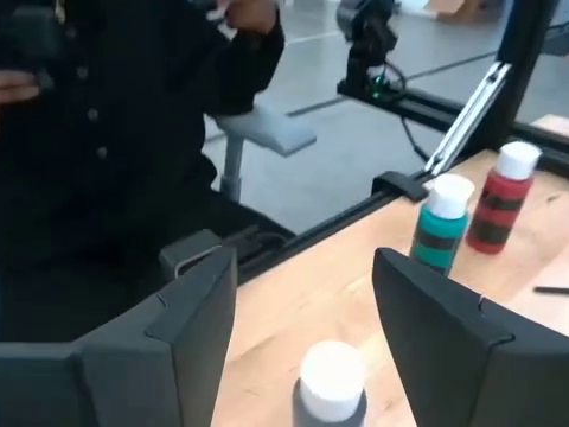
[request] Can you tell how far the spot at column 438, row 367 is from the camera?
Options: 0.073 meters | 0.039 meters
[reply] 0.073 meters
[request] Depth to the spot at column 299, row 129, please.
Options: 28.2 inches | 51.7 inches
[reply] 28.2 inches
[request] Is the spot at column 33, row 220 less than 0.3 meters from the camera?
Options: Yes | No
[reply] No
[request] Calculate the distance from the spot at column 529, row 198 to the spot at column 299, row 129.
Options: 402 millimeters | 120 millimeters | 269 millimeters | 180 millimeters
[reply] 402 millimeters
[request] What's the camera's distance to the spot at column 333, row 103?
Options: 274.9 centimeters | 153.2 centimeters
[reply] 274.9 centimeters
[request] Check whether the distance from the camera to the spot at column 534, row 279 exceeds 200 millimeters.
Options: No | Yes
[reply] Yes
